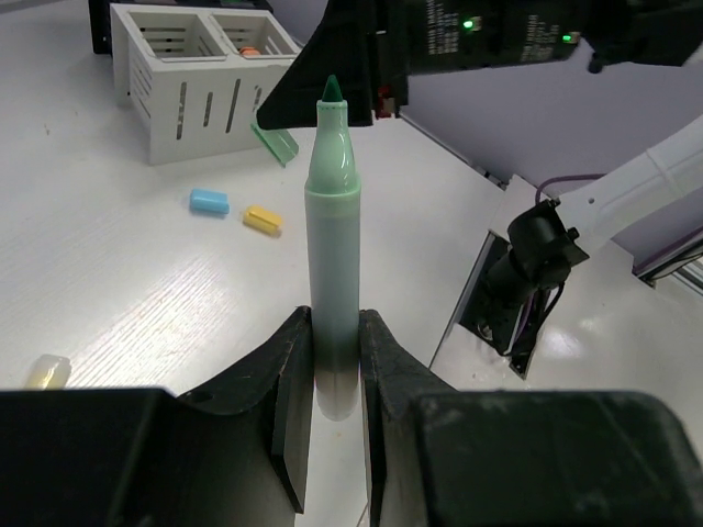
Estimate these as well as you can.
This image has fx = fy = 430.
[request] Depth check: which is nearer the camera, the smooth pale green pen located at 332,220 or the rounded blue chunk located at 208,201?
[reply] smooth pale green pen
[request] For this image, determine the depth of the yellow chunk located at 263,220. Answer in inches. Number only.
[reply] 19.8
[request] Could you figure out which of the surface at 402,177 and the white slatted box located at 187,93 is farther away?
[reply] surface at 402,177
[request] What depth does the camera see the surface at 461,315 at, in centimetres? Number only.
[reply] 56.0
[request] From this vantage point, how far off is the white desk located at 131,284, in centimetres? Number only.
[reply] 41.3
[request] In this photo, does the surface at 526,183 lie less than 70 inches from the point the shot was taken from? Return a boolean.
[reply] True
